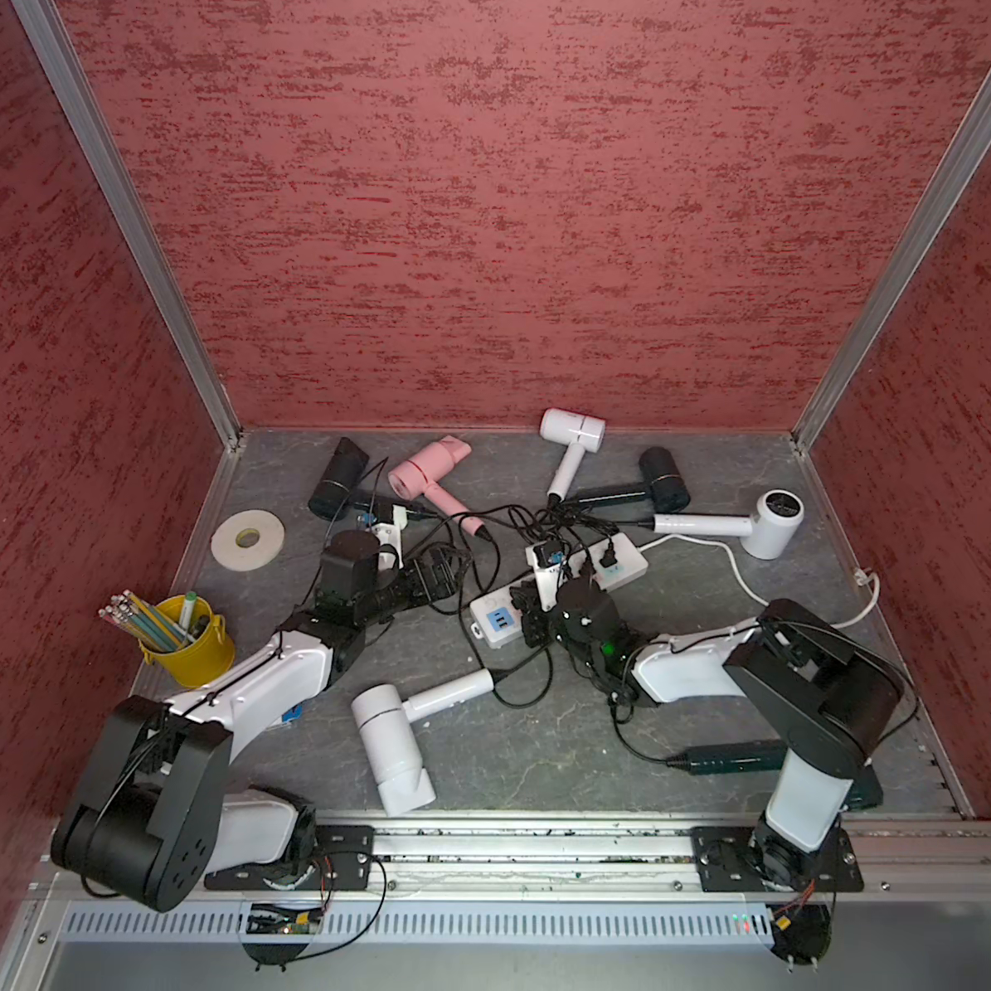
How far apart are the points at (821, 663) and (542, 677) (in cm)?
44.3
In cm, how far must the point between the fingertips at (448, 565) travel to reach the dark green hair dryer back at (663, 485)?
44.4
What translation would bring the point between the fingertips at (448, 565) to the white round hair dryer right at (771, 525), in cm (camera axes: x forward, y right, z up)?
10.8, 52.1, 5.1
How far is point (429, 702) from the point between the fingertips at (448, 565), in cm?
19.3
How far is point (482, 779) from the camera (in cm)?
81.9
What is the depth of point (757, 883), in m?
0.737
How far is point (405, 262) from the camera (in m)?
0.969
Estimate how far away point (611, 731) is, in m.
0.861
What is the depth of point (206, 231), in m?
0.938
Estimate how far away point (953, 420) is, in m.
0.880
